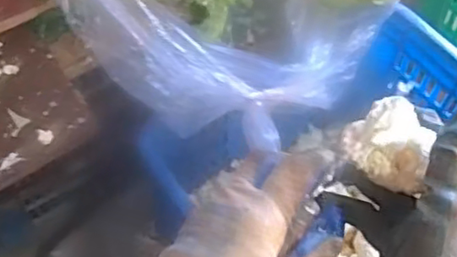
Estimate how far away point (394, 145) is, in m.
0.366
